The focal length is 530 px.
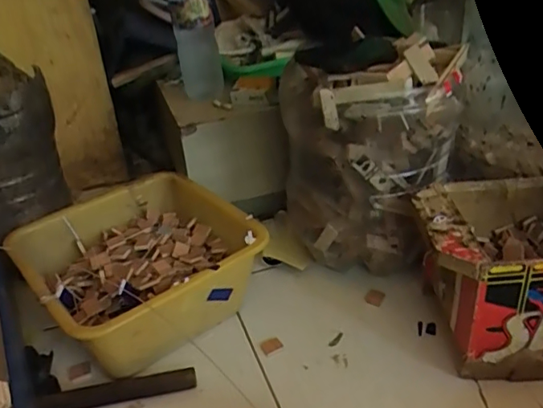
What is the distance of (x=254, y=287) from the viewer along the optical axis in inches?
30.58

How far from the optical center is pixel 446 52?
0.716 metres

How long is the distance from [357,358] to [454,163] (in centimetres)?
31.9

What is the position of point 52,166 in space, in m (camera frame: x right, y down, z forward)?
(-0.305, -0.052, 0.737)

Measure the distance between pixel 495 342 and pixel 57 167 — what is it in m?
0.603

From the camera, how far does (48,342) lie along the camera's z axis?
2.228 ft

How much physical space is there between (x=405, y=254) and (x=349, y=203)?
107 millimetres

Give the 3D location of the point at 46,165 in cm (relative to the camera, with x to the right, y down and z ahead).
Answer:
(-30.9, -5.2, 72.5)

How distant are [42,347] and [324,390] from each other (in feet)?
1.181

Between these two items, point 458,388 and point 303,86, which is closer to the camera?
point 458,388

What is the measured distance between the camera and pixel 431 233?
1.850 feet

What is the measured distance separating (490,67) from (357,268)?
0.324 metres

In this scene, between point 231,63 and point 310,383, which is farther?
point 231,63

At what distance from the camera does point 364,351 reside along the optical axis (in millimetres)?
659

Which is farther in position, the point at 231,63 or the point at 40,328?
the point at 231,63

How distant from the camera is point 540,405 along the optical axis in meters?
0.574

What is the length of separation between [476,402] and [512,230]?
0.221 m

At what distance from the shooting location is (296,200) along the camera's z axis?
80.9 cm

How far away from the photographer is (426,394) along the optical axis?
607 mm

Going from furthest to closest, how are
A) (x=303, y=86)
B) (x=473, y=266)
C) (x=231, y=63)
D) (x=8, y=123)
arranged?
(x=231, y=63)
(x=303, y=86)
(x=8, y=123)
(x=473, y=266)

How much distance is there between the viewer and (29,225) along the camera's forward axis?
0.714 metres

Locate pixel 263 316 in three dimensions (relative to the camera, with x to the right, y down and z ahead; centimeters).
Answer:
(-1.1, 15.2, 71.9)

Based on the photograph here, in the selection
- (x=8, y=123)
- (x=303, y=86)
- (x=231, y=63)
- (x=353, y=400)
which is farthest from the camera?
(x=231, y=63)
